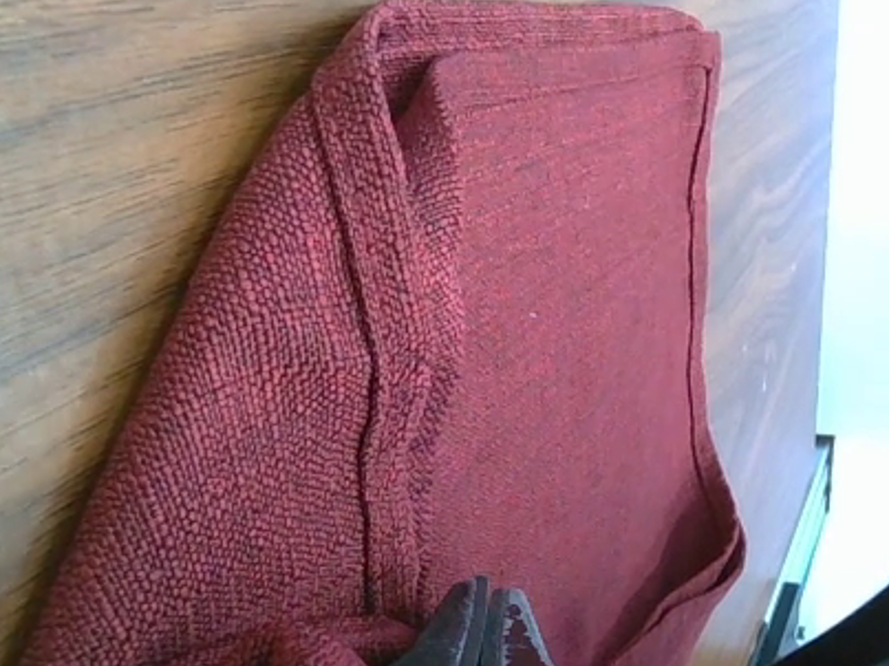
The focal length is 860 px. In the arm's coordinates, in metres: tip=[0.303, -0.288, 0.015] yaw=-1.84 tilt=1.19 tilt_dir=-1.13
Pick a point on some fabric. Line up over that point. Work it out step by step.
Fabric: pixel (424, 380)
Where the gripper would land: (426, 593)
Error right in the image ≈ -0.015 m
Error up in the image ≈ 0.040 m
Image right, in the arm's axes = (cos(yaw), sin(yaw)) = (cos(-1.84), sin(-1.84)) = (-0.266, -0.964)
Image up, in the arm's axes = (-sin(yaw), cos(yaw)) = (0.964, -0.266)
Move = error right * image right + error up * image up = -0.015 * (-0.266, -0.964) + 0.040 * (0.964, -0.266) = (0.043, 0.004) m
Goal = tip + move = (0.303, -0.288) + (0.043, 0.004) = (0.346, -0.284) m
Distance to move = sqrt(0.043^2 + 0.004^2) = 0.043 m
Lined up before moving (within 0.02 m)? 0.043 >= 0.02, so no
